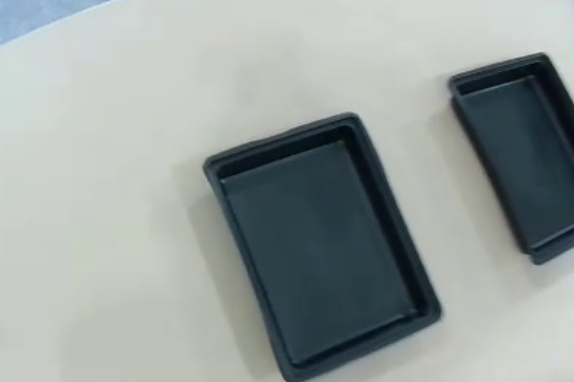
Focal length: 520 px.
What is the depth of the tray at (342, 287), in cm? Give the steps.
Physical size ≈ 18.7 cm
Edges: (282, 134), (365, 353)
Size in the image = √((365 - 282)² + (353 - 134)²) = 234 px
Distance from the camera = focal length × physical size / size in the image = 520 × 18.7 / 234 = 41.6 cm
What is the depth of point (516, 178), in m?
0.467
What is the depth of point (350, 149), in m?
0.446
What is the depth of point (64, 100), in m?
0.429
